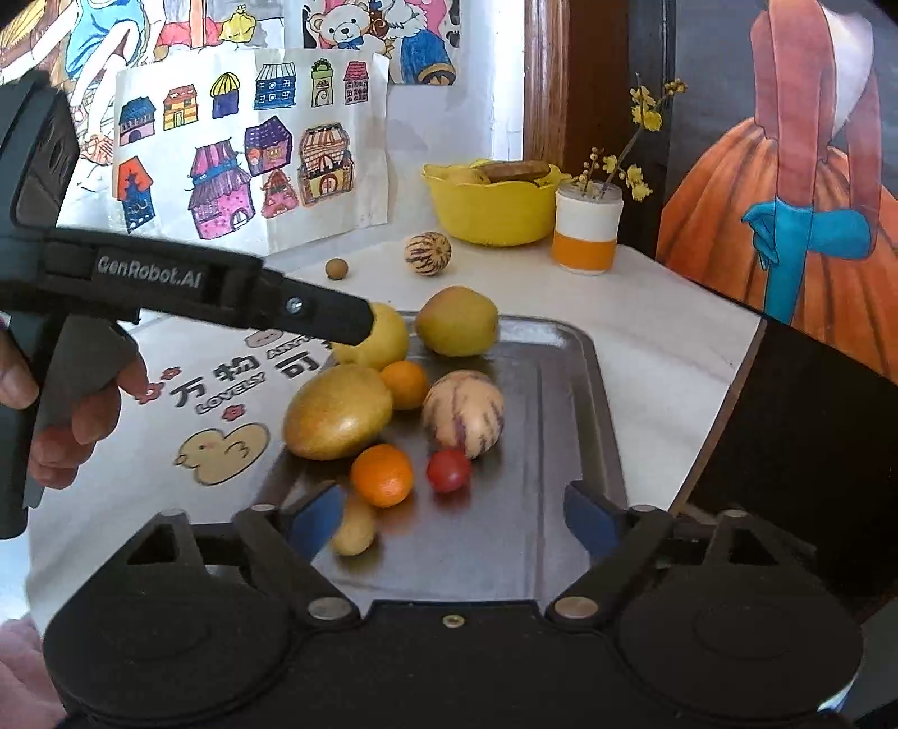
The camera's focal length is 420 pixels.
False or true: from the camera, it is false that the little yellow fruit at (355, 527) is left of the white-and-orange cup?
False

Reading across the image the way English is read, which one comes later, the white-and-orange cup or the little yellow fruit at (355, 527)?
The white-and-orange cup

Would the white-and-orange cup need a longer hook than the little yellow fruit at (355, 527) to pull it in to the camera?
Yes

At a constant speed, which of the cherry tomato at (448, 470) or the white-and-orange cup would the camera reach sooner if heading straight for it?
The cherry tomato

